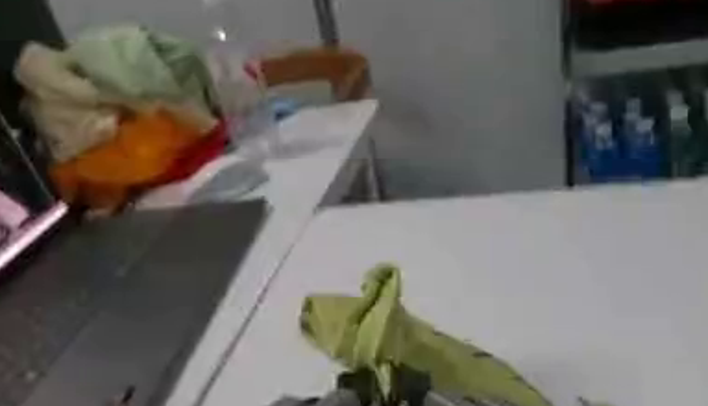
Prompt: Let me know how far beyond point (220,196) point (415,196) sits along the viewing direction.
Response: 133.2 cm

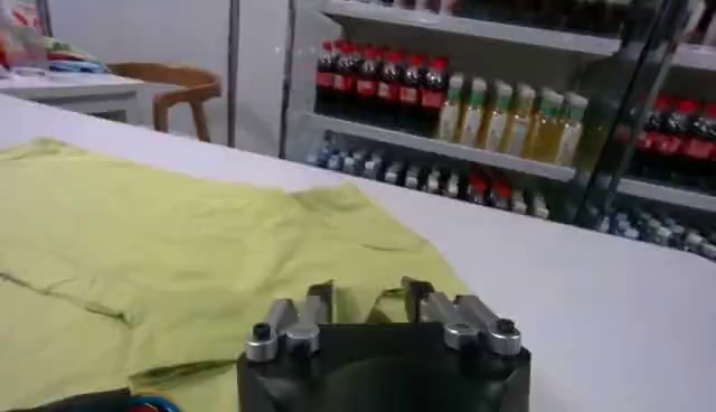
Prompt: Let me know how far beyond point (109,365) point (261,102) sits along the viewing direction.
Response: 173.8 cm

